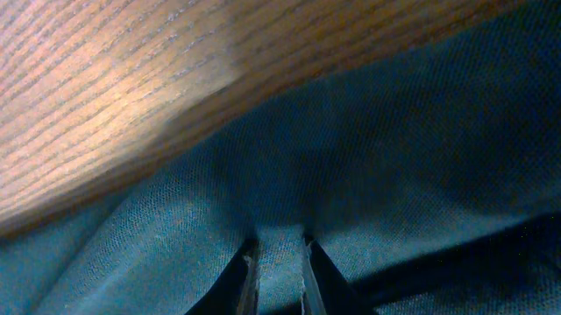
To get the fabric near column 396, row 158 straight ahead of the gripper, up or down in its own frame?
up

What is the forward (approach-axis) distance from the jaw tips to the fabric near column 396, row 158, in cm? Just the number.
1.0

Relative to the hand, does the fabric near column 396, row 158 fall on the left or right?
right

